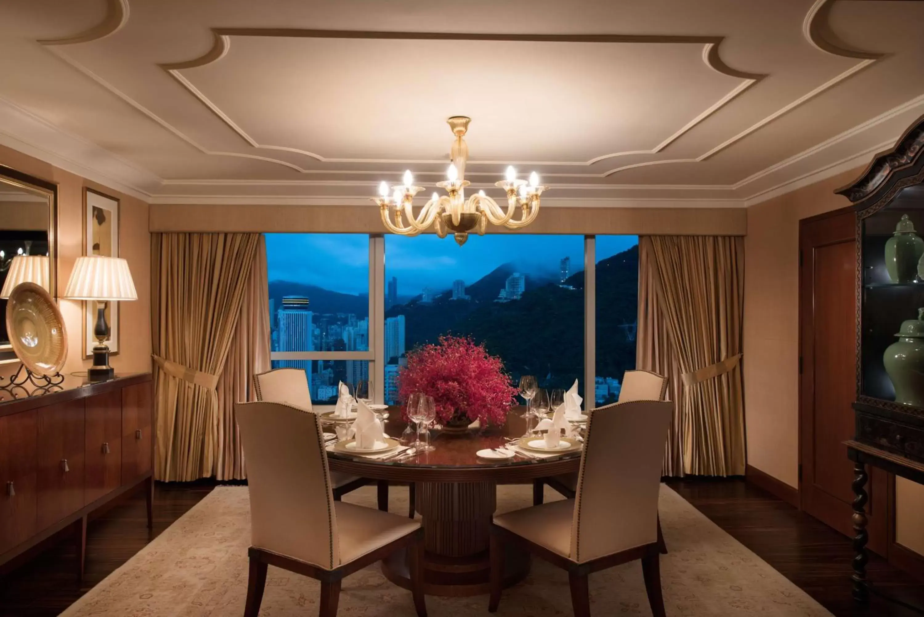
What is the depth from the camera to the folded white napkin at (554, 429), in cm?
287.7
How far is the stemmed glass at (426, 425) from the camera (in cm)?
276.4
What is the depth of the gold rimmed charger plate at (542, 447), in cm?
278.1
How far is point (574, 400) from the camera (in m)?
3.457
